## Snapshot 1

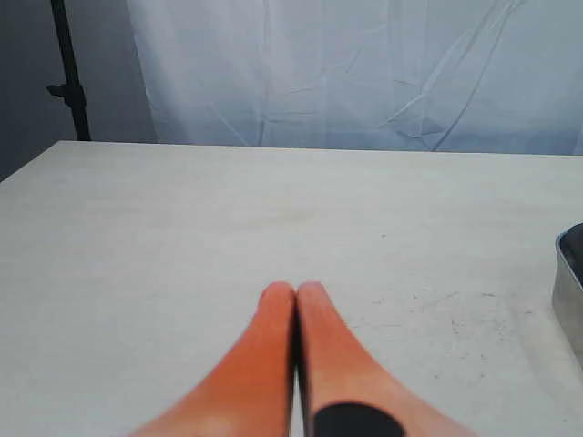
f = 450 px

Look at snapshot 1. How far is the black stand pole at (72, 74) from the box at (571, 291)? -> about 28.2 inches
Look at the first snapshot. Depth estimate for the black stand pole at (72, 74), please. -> about 27.9 inches
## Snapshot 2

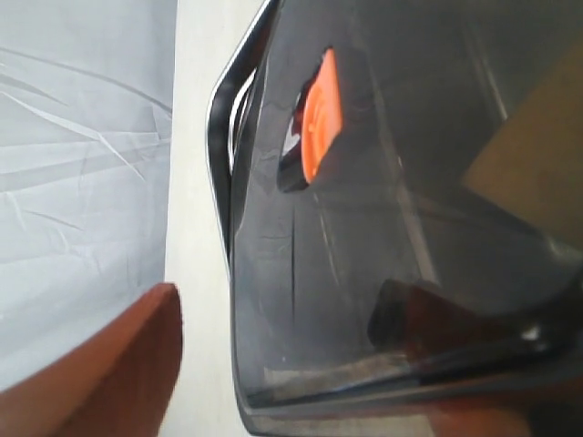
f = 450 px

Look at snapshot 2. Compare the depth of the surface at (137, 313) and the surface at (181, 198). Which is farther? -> the surface at (181, 198)
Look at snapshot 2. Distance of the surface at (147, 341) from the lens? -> about 3.7 inches
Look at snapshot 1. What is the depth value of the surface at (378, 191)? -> about 23.1 inches
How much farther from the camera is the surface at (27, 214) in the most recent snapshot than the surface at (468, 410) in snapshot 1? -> 10.1 inches
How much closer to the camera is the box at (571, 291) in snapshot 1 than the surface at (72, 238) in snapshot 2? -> 10.8 inches
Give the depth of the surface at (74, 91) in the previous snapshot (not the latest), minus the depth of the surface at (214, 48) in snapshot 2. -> 12.4 inches
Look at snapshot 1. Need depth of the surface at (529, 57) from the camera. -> about 26.1 inches
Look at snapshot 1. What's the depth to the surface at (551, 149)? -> about 28.8 inches
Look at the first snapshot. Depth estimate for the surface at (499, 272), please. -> about 17.2 inches
